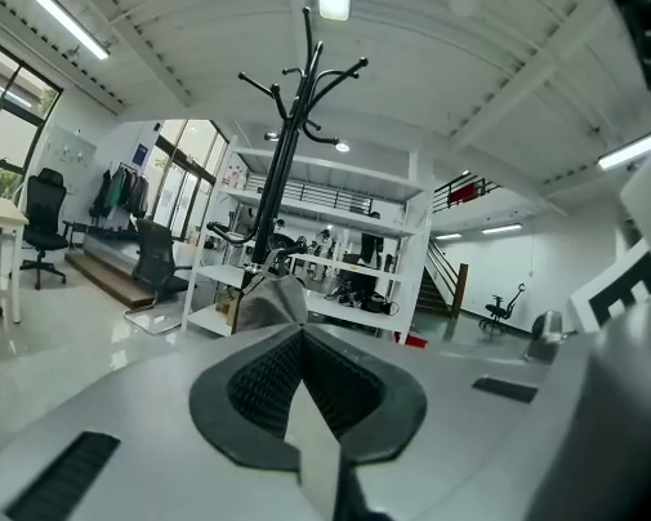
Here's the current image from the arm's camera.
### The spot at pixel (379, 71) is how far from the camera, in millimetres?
1386

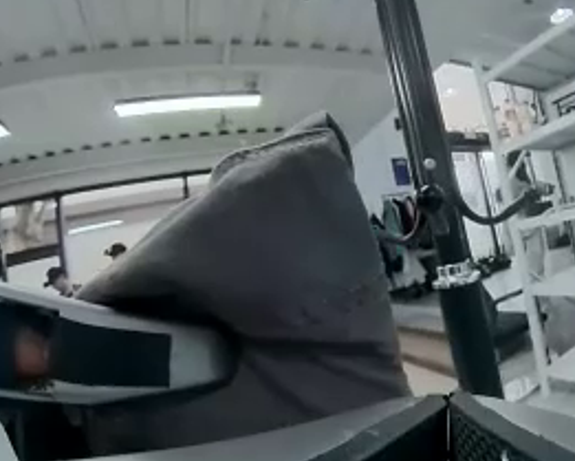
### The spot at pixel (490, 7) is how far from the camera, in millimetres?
1960

